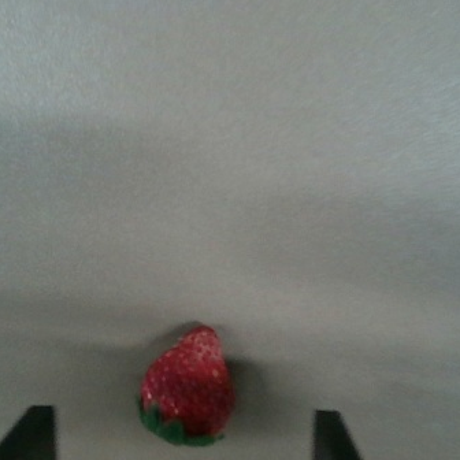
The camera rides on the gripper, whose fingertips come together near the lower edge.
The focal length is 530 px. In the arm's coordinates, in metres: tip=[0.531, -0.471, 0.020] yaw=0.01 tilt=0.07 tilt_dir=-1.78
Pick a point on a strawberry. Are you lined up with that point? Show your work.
Strawberry: pixel (188, 392)
Spot straight below the gripper: (185, 440)
Gap right in the image: about 0.001 m
Gap up in the image: about 0.016 m
Image right, in the arm's axes = (cos(yaw), sin(yaw)) = (cos(0.01), sin(0.01)) = (1.000, 0.010)
Image up, in the arm's axes = (-sin(yaw), cos(yaw)) = (-0.010, 1.000)
Move = gap right * image right + gap up * image up = 0.001 * (1.000, 0.010) + 0.016 * (-0.010, 1.000) = (0.001, 0.016) m
Target = tip + move = (0.531, -0.471) + (0.001, 0.016) = (0.532, -0.455) m
Length of the move = sqrt(0.001^2 + 0.016^2) = 0.016 m
Lined up (within 0.02 m)? 0.016 < 0.02, so yes
